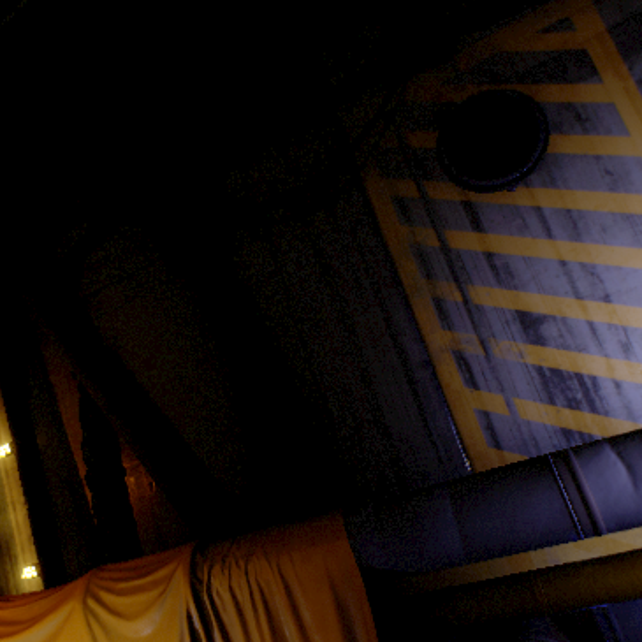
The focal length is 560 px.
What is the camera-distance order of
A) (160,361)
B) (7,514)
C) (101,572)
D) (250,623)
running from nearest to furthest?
1. (250,623)
2. (101,572)
3. (160,361)
4. (7,514)

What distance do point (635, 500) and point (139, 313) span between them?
4.46 metres

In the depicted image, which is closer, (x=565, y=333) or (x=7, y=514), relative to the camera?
(x=565, y=333)

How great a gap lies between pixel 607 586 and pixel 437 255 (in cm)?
262

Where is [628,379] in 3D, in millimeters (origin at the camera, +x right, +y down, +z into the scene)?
(2177, 431, 4339)

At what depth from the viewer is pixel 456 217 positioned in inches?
190

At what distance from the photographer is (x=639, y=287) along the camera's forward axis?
4.39 m

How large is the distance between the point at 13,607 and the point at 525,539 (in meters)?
4.04

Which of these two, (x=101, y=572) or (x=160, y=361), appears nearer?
(x=101, y=572)

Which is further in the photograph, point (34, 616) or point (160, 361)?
point (160, 361)

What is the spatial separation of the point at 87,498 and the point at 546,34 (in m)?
5.98

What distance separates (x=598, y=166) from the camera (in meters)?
4.55

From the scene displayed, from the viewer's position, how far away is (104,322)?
19.0 ft

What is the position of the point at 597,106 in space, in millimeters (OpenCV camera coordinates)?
(2048, -1614, 4607)

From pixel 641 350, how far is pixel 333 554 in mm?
2653

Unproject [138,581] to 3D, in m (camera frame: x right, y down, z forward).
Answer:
(-1.39, 1.96, 4.02)

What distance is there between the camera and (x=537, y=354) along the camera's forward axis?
4533mm

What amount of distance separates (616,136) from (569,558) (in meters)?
3.15

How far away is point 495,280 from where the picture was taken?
4681 mm

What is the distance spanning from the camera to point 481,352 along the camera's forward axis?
15.3ft

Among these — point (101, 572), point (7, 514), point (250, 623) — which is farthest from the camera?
point (7, 514)

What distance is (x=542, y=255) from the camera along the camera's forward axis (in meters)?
4.60

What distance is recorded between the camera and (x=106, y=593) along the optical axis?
406 centimetres
